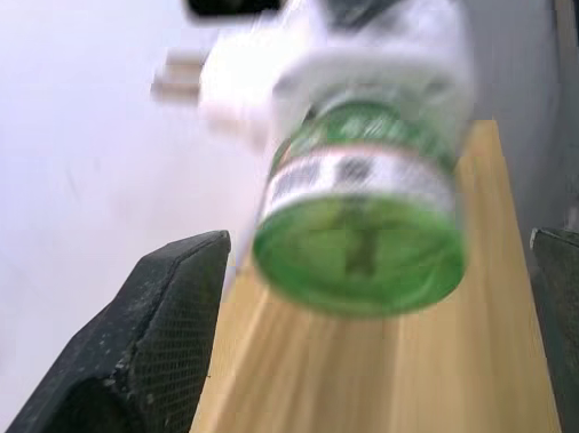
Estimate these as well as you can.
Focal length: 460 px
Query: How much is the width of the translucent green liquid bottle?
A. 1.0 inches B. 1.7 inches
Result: B.
